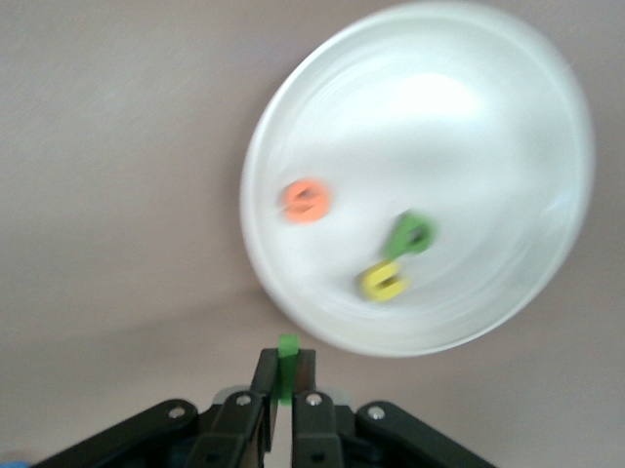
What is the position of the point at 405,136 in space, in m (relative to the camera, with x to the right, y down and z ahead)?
(0.053, -0.058, 0.221)

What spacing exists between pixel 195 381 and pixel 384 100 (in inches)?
8.68

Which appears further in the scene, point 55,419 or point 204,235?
point 55,419

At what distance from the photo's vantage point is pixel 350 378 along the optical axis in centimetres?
27.3

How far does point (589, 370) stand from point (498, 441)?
9.0 cm

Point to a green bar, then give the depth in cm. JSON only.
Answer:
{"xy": [288, 364], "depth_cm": 15.2}

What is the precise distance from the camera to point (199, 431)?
11.0 centimetres

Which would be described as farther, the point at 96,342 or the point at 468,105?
the point at 96,342

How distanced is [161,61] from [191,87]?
0.020 metres

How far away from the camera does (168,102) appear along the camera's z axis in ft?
0.683

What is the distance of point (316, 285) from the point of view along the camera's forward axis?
0.237 m

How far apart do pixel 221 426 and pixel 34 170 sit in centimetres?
19.2

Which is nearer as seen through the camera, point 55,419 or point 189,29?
point 189,29

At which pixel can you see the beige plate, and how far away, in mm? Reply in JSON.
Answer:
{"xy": [488, 117], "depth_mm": 221}

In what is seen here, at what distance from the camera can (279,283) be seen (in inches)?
8.64

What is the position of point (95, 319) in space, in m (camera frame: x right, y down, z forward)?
(-0.141, 0.054, 0.240)

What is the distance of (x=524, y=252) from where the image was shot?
0.791 ft

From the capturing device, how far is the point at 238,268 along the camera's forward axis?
0.240 metres

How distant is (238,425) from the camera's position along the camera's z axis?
106mm
